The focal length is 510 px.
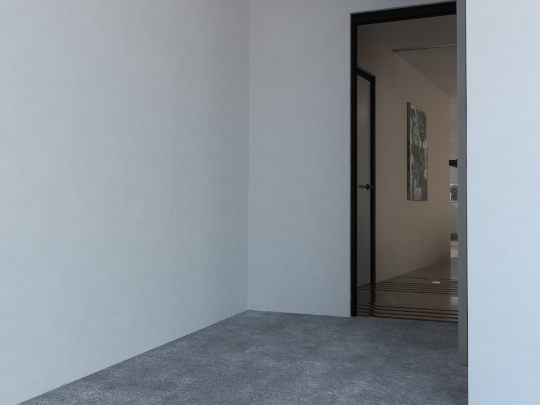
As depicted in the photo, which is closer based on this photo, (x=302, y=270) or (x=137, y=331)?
(x=137, y=331)

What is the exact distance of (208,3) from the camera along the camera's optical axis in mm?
3259

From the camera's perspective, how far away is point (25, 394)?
2036mm

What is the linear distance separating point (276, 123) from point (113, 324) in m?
1.85

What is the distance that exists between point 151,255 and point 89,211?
49 cm

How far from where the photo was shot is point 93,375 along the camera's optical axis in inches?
91.8

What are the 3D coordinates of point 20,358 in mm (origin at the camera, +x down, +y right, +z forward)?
(582, -931, 2015)

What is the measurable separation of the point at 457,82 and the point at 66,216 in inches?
73.1

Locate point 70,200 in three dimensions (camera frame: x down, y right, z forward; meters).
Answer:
(-0.01, -0.83, 2.24)

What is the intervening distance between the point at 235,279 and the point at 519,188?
228 cm

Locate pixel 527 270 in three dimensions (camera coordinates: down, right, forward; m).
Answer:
(0.23, 0.87, 1.67)

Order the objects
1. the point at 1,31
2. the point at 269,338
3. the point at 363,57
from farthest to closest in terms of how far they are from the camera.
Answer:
the point at 363,57
the point at 269,338
the point at 1,31

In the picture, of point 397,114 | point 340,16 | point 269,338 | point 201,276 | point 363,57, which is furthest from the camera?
point 397,114

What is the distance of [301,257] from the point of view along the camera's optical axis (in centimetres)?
361

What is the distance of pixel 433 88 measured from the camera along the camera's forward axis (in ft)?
22.9

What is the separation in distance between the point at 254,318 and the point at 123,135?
1568 millimetres

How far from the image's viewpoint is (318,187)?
11.7 feet

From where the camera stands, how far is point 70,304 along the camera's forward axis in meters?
2.24

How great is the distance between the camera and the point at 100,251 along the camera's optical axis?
240 cm

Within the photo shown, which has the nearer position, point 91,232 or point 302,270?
point 91,232

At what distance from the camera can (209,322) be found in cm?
327

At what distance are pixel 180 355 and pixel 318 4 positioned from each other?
250cm

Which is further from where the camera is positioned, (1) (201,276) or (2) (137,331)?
(1) (201,276)
